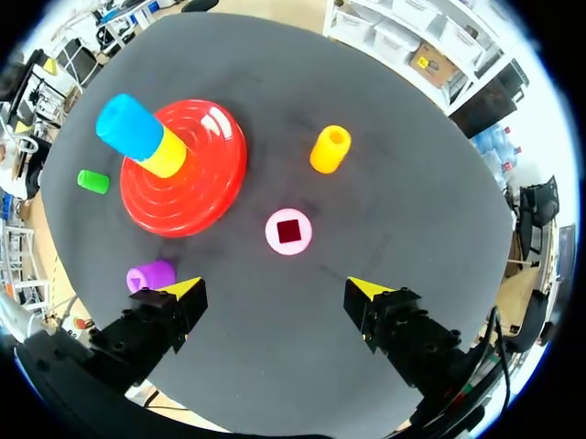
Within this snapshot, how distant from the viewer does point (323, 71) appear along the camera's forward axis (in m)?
0.227

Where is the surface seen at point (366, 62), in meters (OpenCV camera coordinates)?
(0.145, -0.259, 0.232)

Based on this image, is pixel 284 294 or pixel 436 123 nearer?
pixel 284 294

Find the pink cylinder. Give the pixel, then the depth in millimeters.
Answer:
(288, 230), 150 millimeters

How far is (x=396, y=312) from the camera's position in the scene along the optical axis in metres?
0.060

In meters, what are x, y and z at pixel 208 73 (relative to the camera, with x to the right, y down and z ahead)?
(-0.115, -0.219, 0.228)

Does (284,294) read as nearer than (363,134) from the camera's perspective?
Yes

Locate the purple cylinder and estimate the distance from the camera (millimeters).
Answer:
(152,274), 155 millimeters

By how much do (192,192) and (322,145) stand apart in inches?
5.24

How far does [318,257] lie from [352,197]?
75 millimetres

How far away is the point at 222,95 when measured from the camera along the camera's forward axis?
0.221 metres

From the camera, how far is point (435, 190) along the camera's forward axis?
0.669 ft

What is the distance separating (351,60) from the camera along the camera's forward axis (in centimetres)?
23.1

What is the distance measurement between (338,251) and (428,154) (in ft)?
0.652

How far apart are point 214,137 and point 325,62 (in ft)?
0.700

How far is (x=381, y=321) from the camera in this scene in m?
0.062

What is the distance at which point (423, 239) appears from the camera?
19.6cm

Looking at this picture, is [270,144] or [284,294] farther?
[270,144]

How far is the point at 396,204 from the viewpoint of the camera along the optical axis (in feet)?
0.663

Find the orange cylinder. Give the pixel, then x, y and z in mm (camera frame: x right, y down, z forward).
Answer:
[329, 149], at (41, -56, 160)
